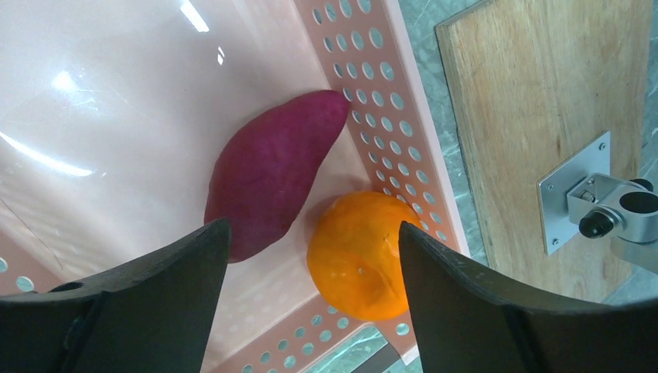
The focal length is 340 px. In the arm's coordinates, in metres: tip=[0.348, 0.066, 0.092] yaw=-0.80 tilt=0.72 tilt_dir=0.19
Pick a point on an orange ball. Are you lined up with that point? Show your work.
Orange ball: pixel (352, 256)
Spot straight below the gripper: (291, 205)
Gap right in the picture ≈ 0.032 m
Gap up in the picture ≈ -0.033 m
Picture right, in the arm's axes = (cos(yaw), sin(yaw)) = (cos(-0.80), sin(-0.80)) = (0.697, -0.717)
Picture up, in the arm's axes = (-sin(yaw), cos(yaw)) = (0.717, 0.697)
Move = gap right * picture right + gap up * picture up = 0.032 * (0.697, -0.717) + (-0.033) * (0.717, 0.697) = (-0.001, -0.046) m
Goal = tip + move = (0.348, 0.066) + (-0.001, -0.046) = (0.347, 0.020) m
Distance to move = sqrt((-0.001)^2 + (-0.046)^2) = 0.046 m
Lined up (within 0.02 m)? 0.046 >= 0.02, so no
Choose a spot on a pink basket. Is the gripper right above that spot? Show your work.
Pink basket: pixel (136, 79)
Spot straight below the gripper: (291, 205)
Gap right in the picture ≈ -0.067 m
Gap up in the picture ≈ 0.062 m
Picture right, in the arm's axes = (cos(yaw), sin(yaw)) = (cos(-0.80), sin(-0.80)) = (0.697, -0.717)
Picture up, in the arm's axes = (-sin(yaw), cos(yaw)) = (0.717, 0.697)
Move = gap right * picture right + gap up * picture up = -0.067 * (0.697, -0.717) + 0.062 * (0.717, 0.697) = (-0.002, 0.091) m
Goal = tip + move = (0.348, 0.066) + (-0.002, 0.091) = (0.346, 0.157) m
Distance to move = sqrt((-0.002)^2 + 0.091^2) = 0.091 m
Lined up (within 0.02 m)? 0.091 >= 0.02, so no
